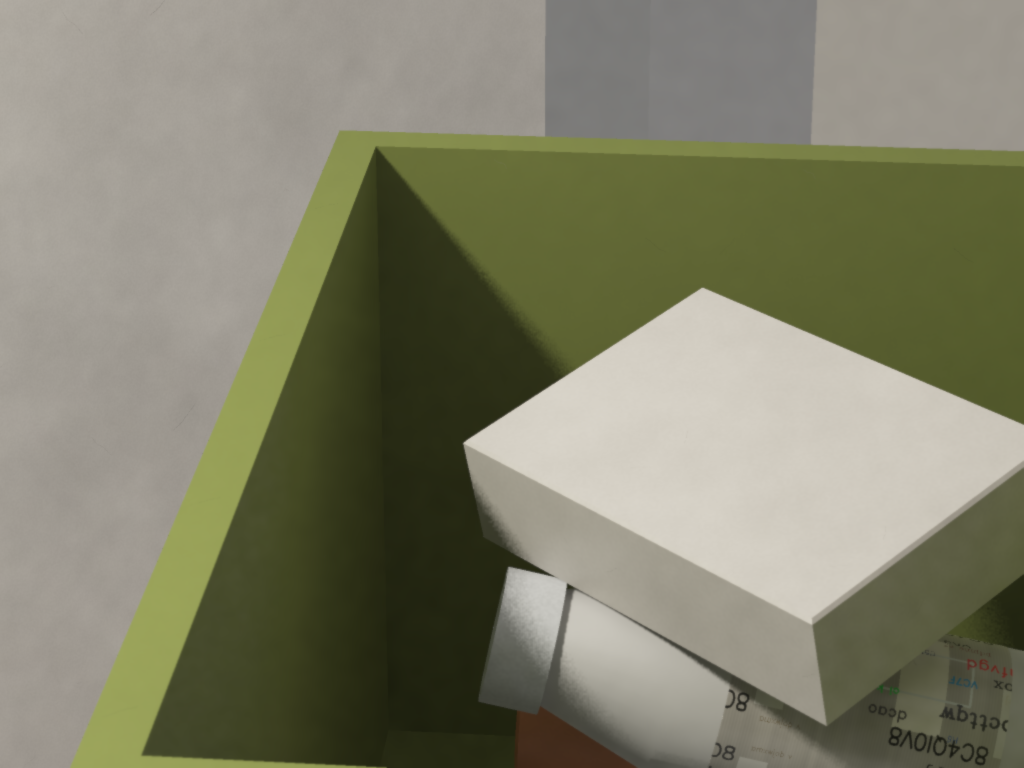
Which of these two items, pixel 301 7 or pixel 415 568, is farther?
pixel 301 7

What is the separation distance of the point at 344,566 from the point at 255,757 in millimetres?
120

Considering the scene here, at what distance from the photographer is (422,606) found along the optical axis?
0.771 m

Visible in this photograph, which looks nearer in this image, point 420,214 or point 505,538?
point 505,538

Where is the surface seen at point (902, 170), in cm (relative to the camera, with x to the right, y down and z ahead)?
(9.4, -5.2, 70.8)

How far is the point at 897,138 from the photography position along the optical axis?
2951 millimetres

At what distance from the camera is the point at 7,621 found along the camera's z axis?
3.819 feet

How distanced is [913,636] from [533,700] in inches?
3.41

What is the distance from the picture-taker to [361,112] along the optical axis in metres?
1.207

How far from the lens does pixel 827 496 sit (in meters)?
0.599

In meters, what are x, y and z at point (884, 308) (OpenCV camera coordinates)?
(0.092, -0.019, 0.723)

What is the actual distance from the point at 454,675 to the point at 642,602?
174 millimetres

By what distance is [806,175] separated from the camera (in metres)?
0.710

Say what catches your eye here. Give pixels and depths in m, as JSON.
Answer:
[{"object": "box", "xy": [761, 499], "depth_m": 0.602}]

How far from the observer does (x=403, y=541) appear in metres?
0.763

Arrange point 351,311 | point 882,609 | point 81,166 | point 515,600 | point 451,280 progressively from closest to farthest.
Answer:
1. point 882,609
2. point 515,600
3. point 351,311
4. point 451,280
5. point 81,166

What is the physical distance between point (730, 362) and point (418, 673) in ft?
0.567

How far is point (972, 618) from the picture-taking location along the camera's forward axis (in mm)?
757
